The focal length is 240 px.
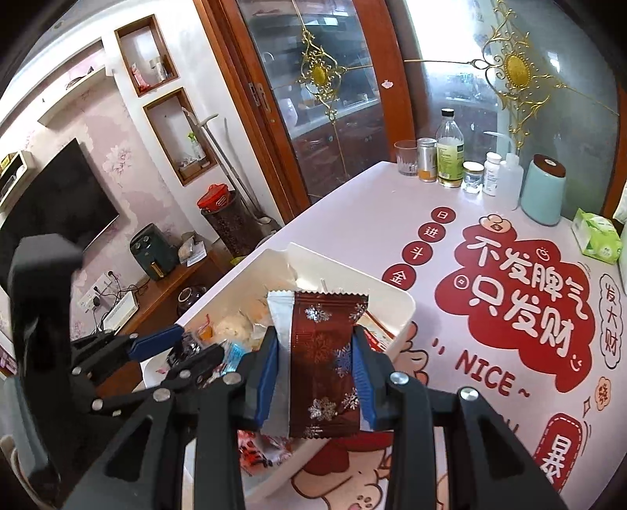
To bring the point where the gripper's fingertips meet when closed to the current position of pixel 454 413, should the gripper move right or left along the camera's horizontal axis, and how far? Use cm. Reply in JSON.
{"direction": "right", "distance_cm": 4.7}

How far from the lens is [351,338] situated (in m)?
0.111

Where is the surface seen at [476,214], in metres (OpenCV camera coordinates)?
(0.354, -0.121, 0.426)

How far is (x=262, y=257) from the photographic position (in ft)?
1.229

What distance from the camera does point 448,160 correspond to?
463 millimetres

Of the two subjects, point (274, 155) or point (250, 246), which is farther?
point (250, 246)

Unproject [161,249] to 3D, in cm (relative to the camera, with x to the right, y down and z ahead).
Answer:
(-90.9, -12.1, 121.1)

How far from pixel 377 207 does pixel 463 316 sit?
1.063 ft

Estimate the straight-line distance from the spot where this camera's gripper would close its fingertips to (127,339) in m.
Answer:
0.146

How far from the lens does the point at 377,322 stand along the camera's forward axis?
0.312 meters

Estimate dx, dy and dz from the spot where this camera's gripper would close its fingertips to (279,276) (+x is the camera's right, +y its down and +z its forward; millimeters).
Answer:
(-61, -25, 281)

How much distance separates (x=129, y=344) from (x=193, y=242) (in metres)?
1.333

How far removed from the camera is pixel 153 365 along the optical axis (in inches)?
11.05

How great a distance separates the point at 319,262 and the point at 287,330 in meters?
0.238

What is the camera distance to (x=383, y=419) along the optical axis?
0.205ft

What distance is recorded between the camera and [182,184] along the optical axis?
130.5 centimetres

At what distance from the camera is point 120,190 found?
1.085 metres

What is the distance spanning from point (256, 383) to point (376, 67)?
736mm

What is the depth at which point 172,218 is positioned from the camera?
1.403 meters

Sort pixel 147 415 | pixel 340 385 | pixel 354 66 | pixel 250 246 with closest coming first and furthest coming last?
pixel 147 415, pixel 340 385, pixel 354 66, pixel 250 246

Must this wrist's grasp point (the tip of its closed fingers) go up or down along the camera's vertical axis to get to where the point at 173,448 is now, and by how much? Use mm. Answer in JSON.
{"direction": "down", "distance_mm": 18}

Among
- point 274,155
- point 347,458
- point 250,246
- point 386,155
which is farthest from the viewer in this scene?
point 250,246

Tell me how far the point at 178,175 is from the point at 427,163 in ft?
4.649

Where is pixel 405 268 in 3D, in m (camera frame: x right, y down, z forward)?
(0.155, -0.003, 0.389)

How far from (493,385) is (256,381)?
0.304m

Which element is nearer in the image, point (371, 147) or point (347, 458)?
point (347, 458)

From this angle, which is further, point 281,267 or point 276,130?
point 276,130
